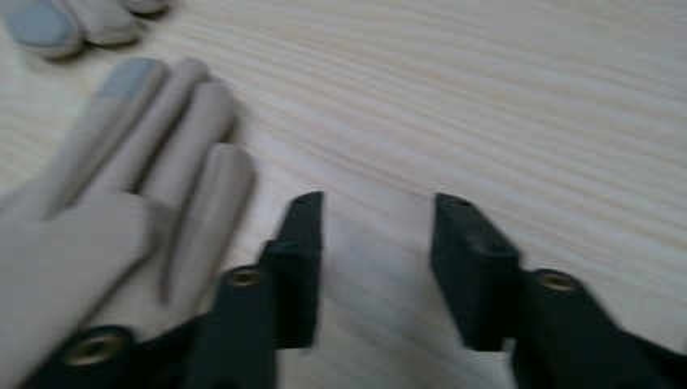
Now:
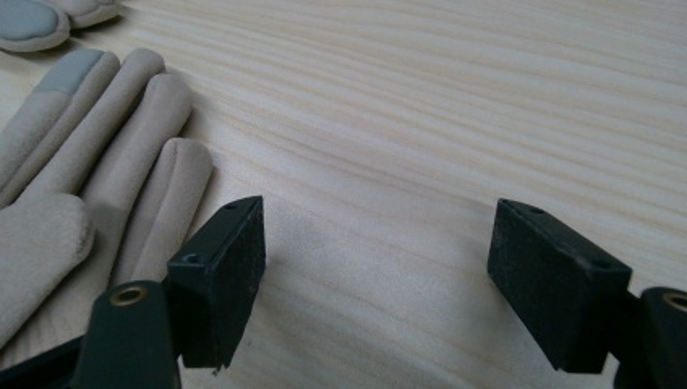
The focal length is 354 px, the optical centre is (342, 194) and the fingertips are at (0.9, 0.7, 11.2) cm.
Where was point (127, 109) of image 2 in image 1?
[176, 115]
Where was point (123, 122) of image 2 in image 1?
[172, 127]
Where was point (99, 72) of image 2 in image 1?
[151, 79]
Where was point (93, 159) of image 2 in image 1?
[147, 161]
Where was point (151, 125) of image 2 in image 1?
[199, 131]
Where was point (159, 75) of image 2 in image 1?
[204, 83]
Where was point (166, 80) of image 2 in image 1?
[210, 88]
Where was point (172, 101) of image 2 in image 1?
[217, 109]
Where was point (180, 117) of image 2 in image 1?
[224, 124]
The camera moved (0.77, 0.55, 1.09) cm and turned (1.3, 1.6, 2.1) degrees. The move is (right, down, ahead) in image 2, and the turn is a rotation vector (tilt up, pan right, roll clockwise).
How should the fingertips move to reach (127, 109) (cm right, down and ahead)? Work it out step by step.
Match in image 1: (176, 115)
Lens distortion: small
Without the rotation = (176, 115) rotated by (-1.3, -1.6, -2.1) degrees = (162, 129)
Disparity in x = 162 − 127 = 35 px
Pixels from centre = 162 − 342 = -180 px
Depth = (focal length × move right − pixels from centre × move ahead) / disparity = (354 × 0.77 − (-180) × 1.09) / 35 = (272.58 − (-196.2)) / 35 = 468.78 / 35 = 13.4 cm
Right of the camera ≈ -8.3 cm
Down from the camera ≈ -3.2 cm
From the fingertips = (right, down, depth) − fingertips = (-8.3, -3.2, 13.4) − (0.9, 0.7, 11.2) = (-9.2, -3.9, 2.2) cm
Would closing now pinch that exact spot? no
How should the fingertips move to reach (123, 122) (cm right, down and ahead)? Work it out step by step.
Match in image 1: (172, 127)
Lens distortion: small
Without the rotation = (172, 127) rotated by (-1.3, -1.6, -2.1) degrees = (158, 141)
Disparity in x = 158 − 123 = 35 px
Pixels from centre = 158 − 342 = -184 px
Depth = (focal length × move right − pixels from centre × move ahead) / disparity = (354 × 0.77 − (-184) × 1.09) / 35 = (272.58 − (-200.56)) / 35 = 473.14 / 35 = 13.5 cm
Right of the camera = (x − centre x) × depth / focal length = (123 − 342) × 13.5 / 354 = -8.4 cm
Down from the camera = (y − centre y) × depth / focal length = (122 − 194) × 13.5 / 354 = -2.7 cm
From the fingertips = (right, down, depth) − fingertips = (-8.4, -2.7, 13.5) − (0.9, 0.7, 11.2) = (-9.3, -3.4, 2.3) cm
Would closing now pinch that exact spot? no
